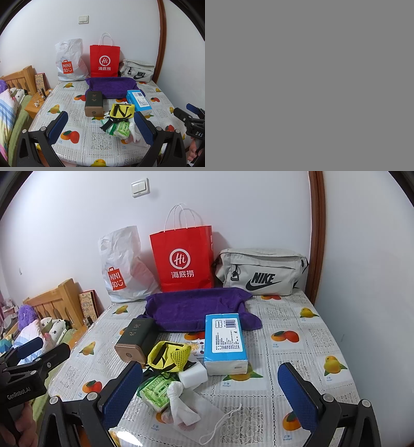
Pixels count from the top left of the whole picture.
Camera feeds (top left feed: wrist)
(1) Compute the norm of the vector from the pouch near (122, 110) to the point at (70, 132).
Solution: roughly 9.3 inches
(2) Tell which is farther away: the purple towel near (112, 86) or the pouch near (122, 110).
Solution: It would be the purple towel.
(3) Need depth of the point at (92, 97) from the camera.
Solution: I'd say 14.7 inches.
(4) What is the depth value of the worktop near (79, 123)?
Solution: It's 12.4 inches away.
